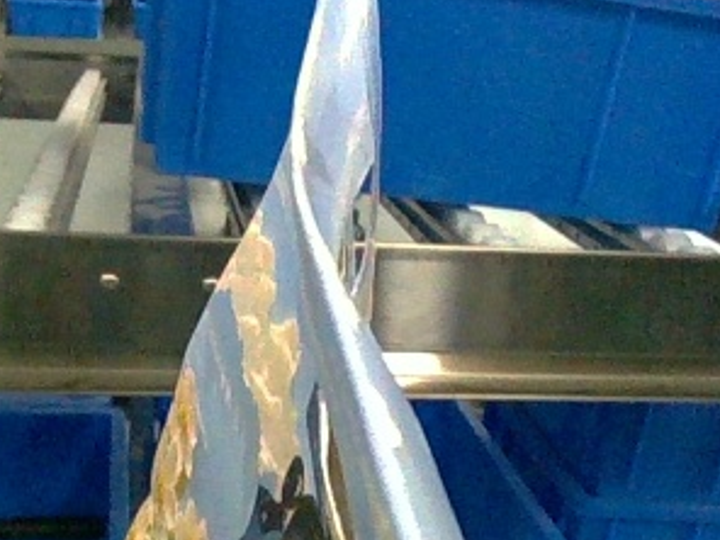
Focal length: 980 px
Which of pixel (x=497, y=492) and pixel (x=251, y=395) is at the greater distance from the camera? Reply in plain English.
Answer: Pixel (x=497, y=492) is the more distant one.
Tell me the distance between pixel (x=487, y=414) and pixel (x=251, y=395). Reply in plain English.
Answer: I get 1.143 m.
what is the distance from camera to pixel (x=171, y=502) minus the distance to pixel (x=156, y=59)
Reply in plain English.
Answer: Close to -0.518 m.
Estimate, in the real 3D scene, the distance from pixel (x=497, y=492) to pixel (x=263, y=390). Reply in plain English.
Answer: ~1.042 m
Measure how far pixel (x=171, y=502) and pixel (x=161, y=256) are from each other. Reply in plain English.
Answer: roughly 0.412 m
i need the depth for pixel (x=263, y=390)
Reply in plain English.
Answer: It's about 0.120 m away.
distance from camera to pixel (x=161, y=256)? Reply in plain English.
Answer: 0.552 m.
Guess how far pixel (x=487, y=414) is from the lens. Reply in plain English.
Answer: Estimated at 1.242 m.
